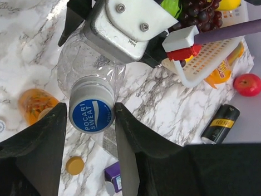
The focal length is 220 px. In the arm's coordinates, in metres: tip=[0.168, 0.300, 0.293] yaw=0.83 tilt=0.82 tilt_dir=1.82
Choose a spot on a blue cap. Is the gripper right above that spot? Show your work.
Blue cap: at (91, 116)
Going straight down, the gripper lands at: (89, 108)
Error right in the image ≈ -0.004 m
Error up in the image ≈ -0.002 m
Image right, in the arm's axes = (cos(yaw), sin(yaw)) = (cos(0.83), sin(0.83)) = (0.675, 0.738)
Image up, in the arm's axes = (-sin(yaw), cos(yaw)) = (-0.738, 0.675)
Move = error right · image right + error up · image up = -0.004 · (0.675, 0.738) + (-0.002) · (-0.738, 0.675) = (-0.001, -0.004) m
New position = tip + move = (0.168, 0.300) + (-0.001, -0.004) = (0.167, 0.296) m
Length of the move = √((-0.001)² + (-0.004)²) = 0.004 m
Lined up (within 0.02 m)? 0.004 < 0.02, so yes
